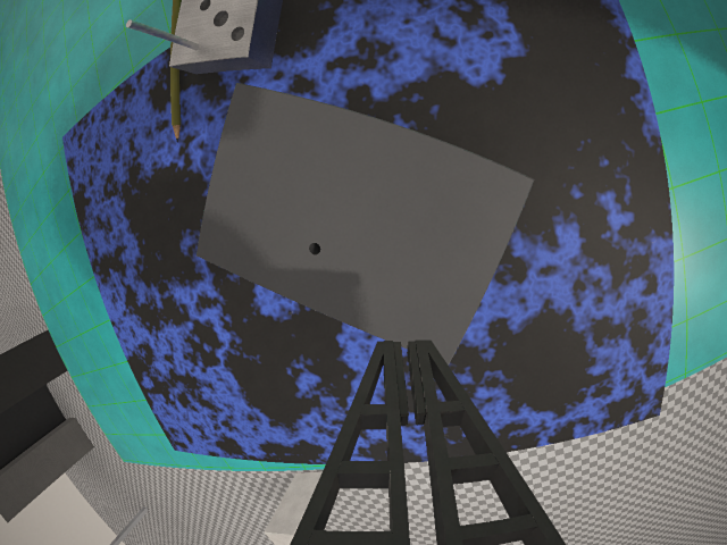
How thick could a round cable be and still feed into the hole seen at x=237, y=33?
0.01 metres

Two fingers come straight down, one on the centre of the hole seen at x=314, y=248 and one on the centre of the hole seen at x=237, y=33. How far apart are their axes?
0.13 metres

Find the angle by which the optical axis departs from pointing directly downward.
21°

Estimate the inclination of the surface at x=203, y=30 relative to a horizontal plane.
0°

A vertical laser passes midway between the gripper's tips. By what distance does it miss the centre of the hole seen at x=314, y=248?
0.04 metres

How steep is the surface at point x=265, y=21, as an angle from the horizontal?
90°

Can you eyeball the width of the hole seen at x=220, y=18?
0.01 metres

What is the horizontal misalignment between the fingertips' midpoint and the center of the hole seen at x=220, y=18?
0.19 metres

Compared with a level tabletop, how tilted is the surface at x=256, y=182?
0°

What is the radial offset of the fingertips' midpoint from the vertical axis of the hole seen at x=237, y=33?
0.17 metres

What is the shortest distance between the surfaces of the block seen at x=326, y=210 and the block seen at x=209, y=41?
0.04 metres

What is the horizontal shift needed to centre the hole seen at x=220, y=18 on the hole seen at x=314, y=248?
0.15 metres

